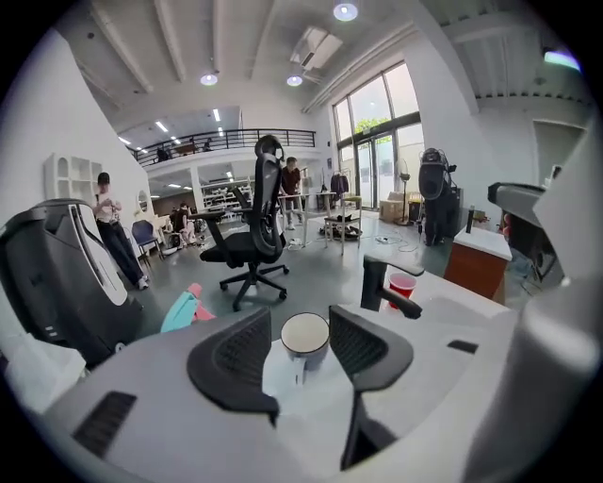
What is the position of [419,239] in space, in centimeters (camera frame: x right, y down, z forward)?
(196.8, -0.2, 192.6)

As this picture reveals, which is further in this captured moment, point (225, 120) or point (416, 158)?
point (225, 120)

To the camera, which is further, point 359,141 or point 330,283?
point 359,141

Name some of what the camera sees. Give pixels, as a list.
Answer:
- mug (305, 337)

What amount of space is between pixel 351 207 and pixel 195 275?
543.7 centimetres

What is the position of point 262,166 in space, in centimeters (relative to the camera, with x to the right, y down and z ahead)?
(-19.6, -38.2, 68.5)

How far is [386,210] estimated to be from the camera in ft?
10.663

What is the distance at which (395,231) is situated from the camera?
2.389 m

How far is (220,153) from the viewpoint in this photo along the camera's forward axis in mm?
4378

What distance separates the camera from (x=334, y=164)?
17.391 ft

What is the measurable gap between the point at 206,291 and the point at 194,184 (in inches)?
196.55

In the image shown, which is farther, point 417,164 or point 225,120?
point 225,120

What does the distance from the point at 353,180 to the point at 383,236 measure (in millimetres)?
3681

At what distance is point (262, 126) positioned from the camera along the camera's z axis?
4787 mm

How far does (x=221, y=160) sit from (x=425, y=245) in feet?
20.564

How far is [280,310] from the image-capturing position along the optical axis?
0.969m

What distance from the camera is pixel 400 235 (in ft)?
7.132

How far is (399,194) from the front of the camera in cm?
314.1
